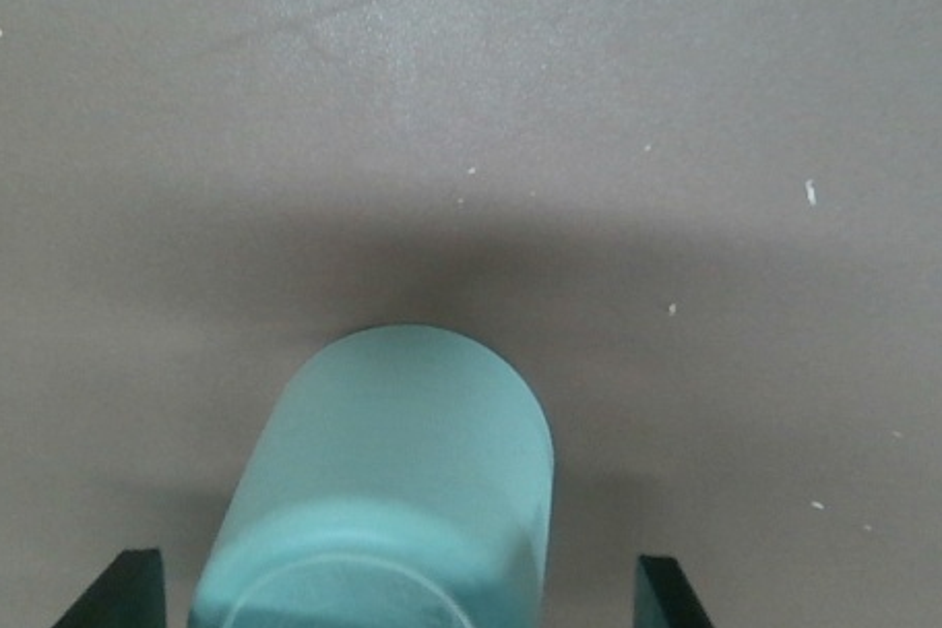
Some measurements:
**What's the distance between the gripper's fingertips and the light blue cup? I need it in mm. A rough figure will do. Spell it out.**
Forty-five millimetres

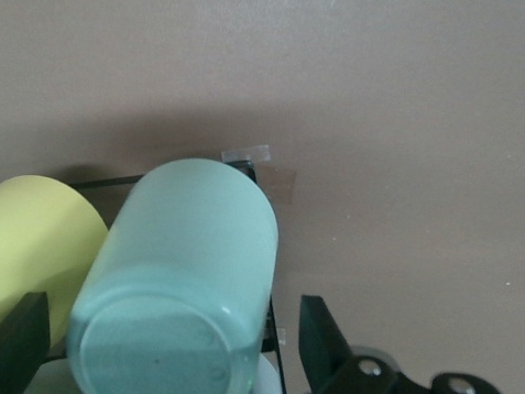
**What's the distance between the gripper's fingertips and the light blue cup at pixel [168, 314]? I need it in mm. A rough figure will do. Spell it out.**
Forty-three millimetres

